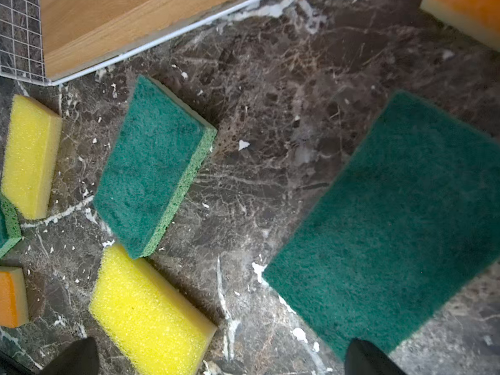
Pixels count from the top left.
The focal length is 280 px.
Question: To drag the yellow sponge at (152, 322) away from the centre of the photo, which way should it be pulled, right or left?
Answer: Left

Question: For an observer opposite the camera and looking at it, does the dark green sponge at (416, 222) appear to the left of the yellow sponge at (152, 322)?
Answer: Yes

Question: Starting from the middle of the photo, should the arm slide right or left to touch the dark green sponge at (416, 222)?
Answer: Right

